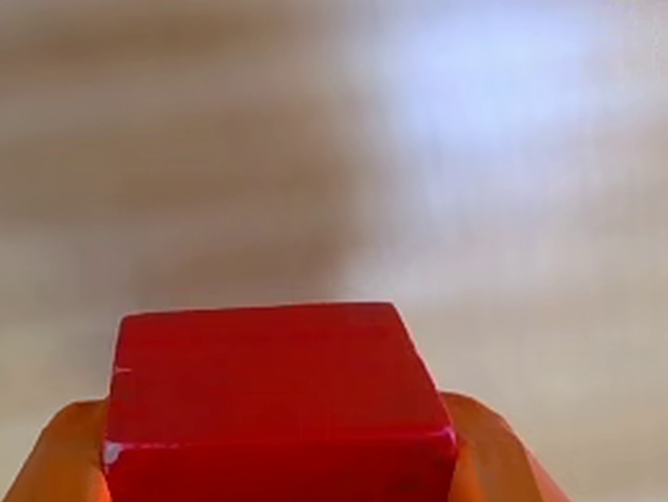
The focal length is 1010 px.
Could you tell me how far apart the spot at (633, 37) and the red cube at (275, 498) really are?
9.6 centimetres
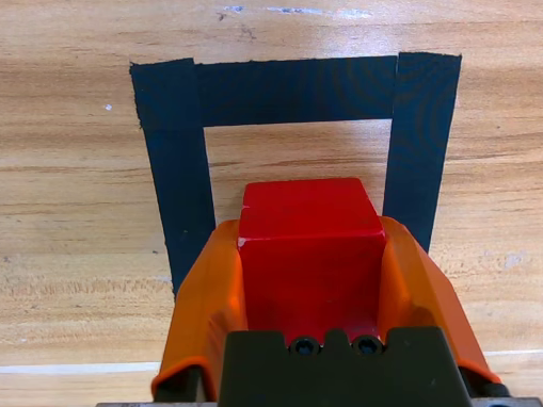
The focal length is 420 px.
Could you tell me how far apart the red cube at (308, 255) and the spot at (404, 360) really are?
4.6 centimetres
